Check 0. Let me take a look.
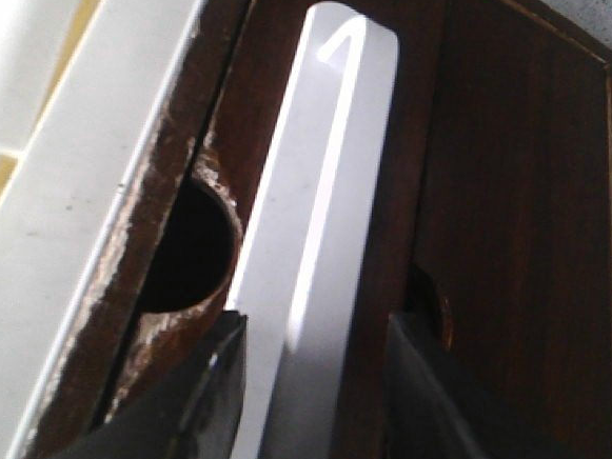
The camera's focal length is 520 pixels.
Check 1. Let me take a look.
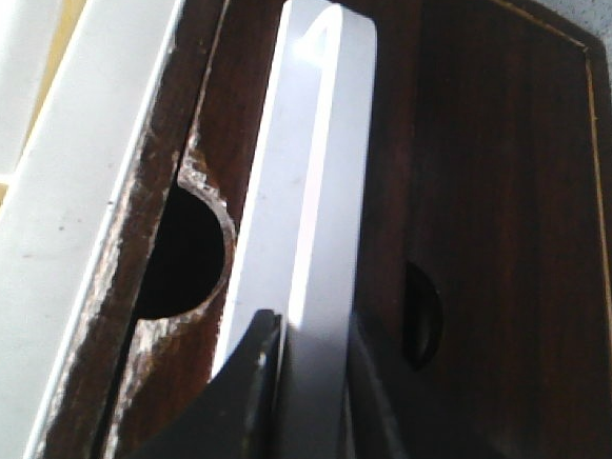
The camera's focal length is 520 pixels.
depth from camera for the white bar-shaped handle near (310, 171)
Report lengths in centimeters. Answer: 12
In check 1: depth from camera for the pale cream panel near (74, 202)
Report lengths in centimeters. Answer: 15
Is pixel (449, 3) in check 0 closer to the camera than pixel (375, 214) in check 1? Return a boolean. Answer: false
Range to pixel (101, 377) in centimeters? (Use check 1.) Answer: 14
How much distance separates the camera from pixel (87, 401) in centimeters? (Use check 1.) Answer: 14
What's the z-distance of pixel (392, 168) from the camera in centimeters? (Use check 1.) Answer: 16
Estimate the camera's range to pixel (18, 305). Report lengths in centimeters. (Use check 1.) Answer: 14
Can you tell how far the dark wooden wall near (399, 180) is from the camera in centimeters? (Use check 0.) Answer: 18
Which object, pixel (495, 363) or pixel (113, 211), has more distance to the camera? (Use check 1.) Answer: pixel (495, 363)
